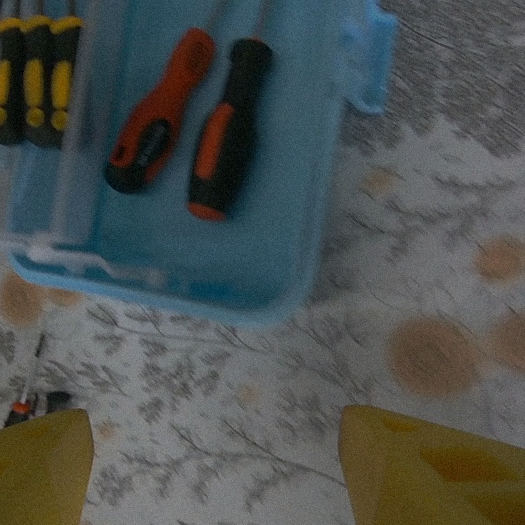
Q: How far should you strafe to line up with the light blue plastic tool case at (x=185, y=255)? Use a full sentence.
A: The lateral move that lines the hand up with the light blue plastic tool case at (x=185, y=255) is 1.5 centimeters left.
